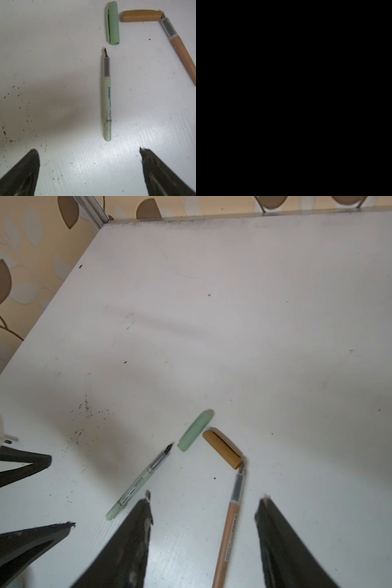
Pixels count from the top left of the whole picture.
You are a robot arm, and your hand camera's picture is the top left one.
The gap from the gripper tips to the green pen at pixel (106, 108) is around 8.6 centimetres.
